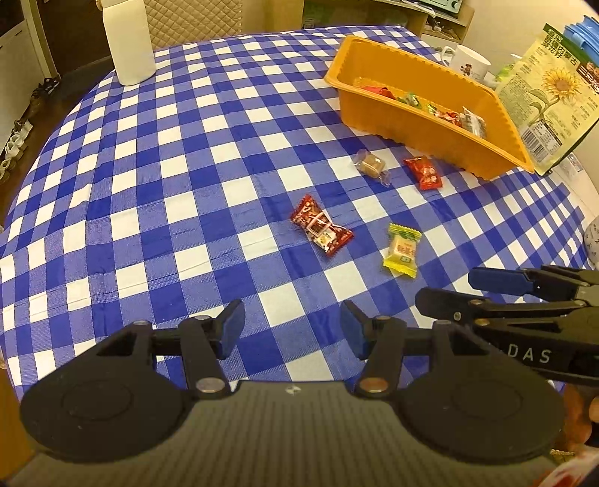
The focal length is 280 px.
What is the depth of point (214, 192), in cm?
24.8
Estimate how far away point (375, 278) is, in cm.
22.2
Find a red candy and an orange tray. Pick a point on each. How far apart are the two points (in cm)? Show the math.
Red candy: at (323, 232), depth: about 22.6 cm
Orange tray: at (362, 61), depth: about 37.7 cm
Offset in the image plane: about 29.4 cm
Depth offset = 37.7 - 22.6 = 15.1 cm
Distance = sqrt(offset in the image plane^2 + depth offset^2) = sqrt(29.4^2 + 15.1^2) = 33.1 cm
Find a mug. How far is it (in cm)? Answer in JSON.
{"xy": [464, 61], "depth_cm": 39.8}
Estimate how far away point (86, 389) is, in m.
0.047
